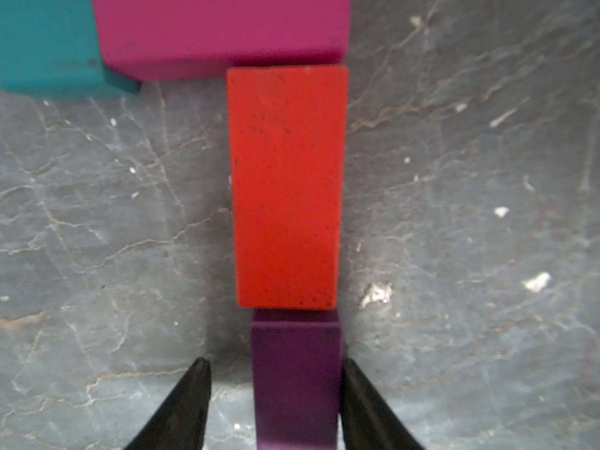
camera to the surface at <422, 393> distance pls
Estimated at 10.1 centimeters.
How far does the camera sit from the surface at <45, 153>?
Close to 7.6 centimeters.
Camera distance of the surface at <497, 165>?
The depth is 8.1 centimeters.
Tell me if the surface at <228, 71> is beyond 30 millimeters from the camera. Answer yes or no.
Yes.
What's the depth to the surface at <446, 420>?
10.4 centimeters.
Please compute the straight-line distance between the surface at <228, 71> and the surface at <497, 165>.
Straight line: 8.1 centimeters.
